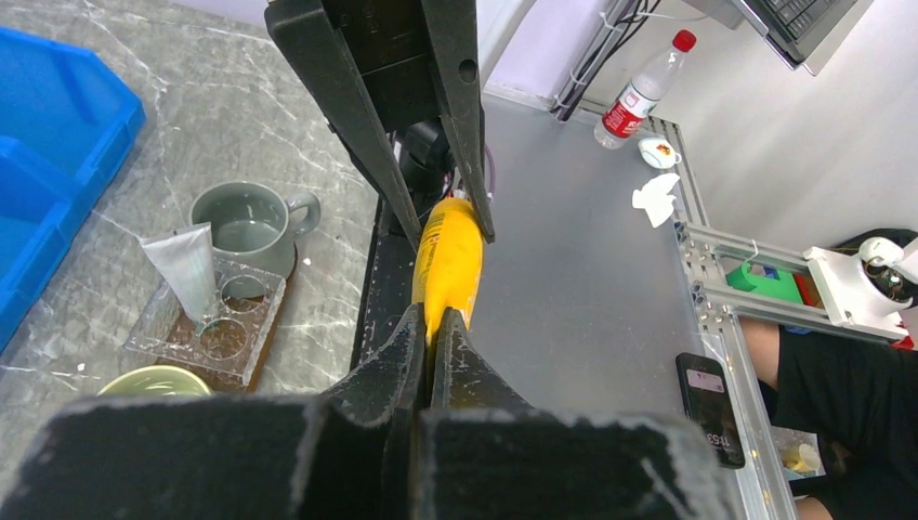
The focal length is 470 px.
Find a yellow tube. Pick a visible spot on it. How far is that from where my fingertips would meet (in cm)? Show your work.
Where the fingertips would meet: at (438, 318), depth ≈ 14.9 cm
Yellow tube: at (447, 265), depth ≈ 16.8 cm
Ahead = object depth - fingertip depth = 16.8 - 14.9 = 1.9 cm
Right of the fingertips ≈ 0.2 cm
Down from the fingertips ≈ -1.6 cm
Distance = √(ahead² + right² + down²) = √(1.9² + 0.2² + (-1.6)²) = 2.5 cm
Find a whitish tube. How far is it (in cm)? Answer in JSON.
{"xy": [180, 249], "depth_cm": 36.3}
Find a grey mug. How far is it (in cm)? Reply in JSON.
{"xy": [244, 208], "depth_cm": 51.0}
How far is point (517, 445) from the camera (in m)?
0.03
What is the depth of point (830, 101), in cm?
116.1
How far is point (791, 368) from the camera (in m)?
0.83
